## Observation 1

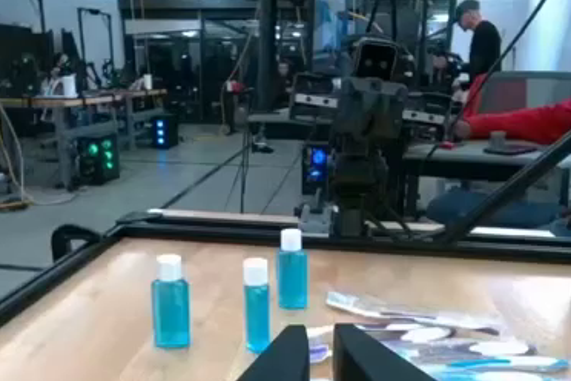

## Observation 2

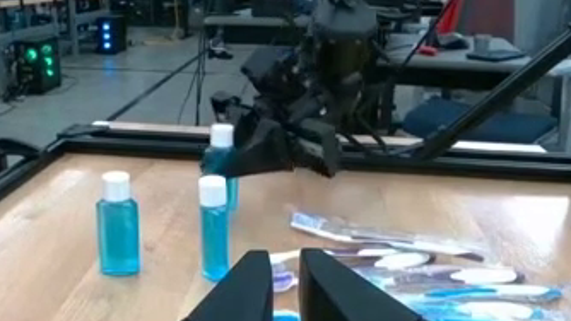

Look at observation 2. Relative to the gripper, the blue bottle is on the left.
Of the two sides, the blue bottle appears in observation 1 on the left.
